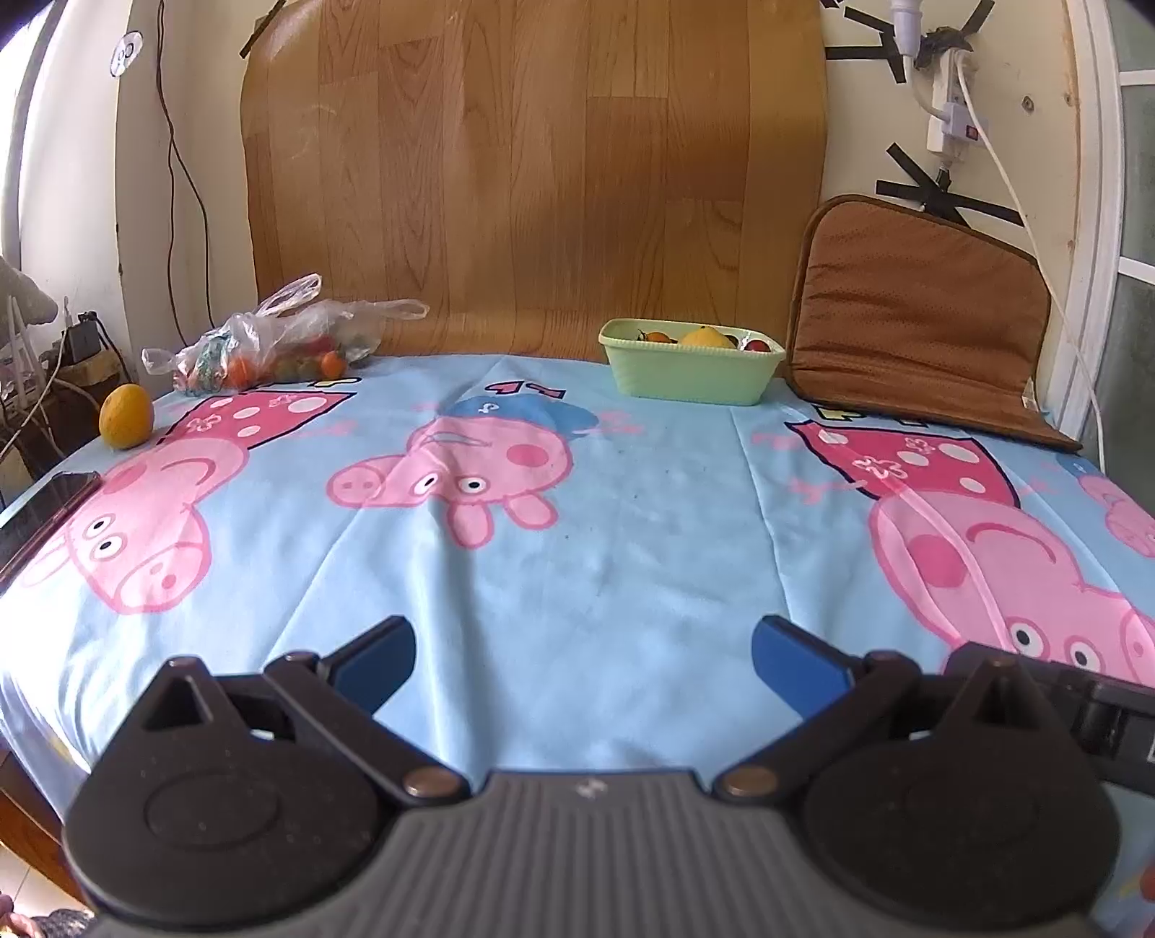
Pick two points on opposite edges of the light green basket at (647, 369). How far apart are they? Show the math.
Real size ≈ 15.2 cm
Edges: (607, 354), (775, 370)
Size in the image = √((775 - 607)² + (370 - 354)²) = 169 px
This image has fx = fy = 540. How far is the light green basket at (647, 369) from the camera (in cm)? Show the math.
Depth = focal length · real size / size in the image = 540 · 15.2 / 169 = 48.6 cm
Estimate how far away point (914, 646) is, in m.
0.211
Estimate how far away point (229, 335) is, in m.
0.490
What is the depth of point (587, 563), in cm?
26.4
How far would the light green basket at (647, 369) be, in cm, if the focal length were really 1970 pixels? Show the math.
Depth = focal length · real size / size in the image = 1970 · 15.2 / 169 = 177.2 cm
